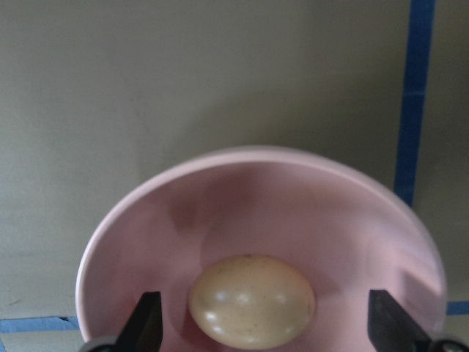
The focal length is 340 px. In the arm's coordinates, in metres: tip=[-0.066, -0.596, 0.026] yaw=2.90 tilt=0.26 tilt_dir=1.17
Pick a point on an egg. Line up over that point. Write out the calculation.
Egg: at (252, 298)
Spot straight below the gripper: (262, 298)
Gap right in the picture ≈ -0.005 m
Gap up in the picture ≈ 0.007 m
Picture right, in the arm's axes = (cos(yaw), sin(yaw)) = (cos(2.90), sin(2.90)) = (-0.971, 0.239)
Picture up, in the arm's axes = (-sin(yaw), cos(yaw)) = (-0.239, -0.971)
Move = gap right · picture right + gap up · picture up = -0.005 · (-0.971, 0.239) + 0.007 · (-0.239, -0.971) = (0.003, -0.008) m
New position = tip + move = (-0.066, -0.596) + (0.003, -0.008) = (-0.063, -0.604) m
Distance to move = √(0.003² + (-0.008)²) = 0.009 m
Lined up already (within 0.02 m)? 0.009 < 0.02, so yes
